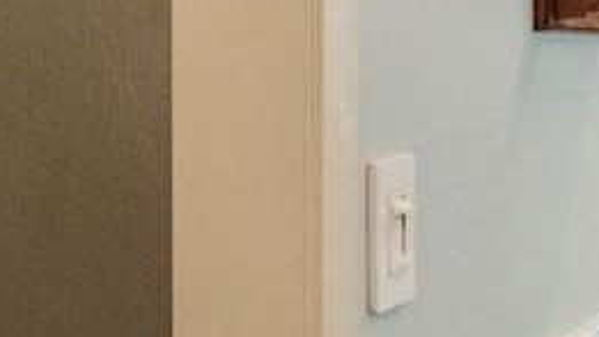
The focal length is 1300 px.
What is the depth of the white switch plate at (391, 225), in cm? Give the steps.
Opposite edges: (391, 155), (392, 314)
Real size ≈ 13.3 cm
Size in the image = √((392 − 391)² + (314 − 155)²) = 159 px
Depth = focal length × real size / size in the image = 1300 × 13.3 / 159 = 108.7 cm
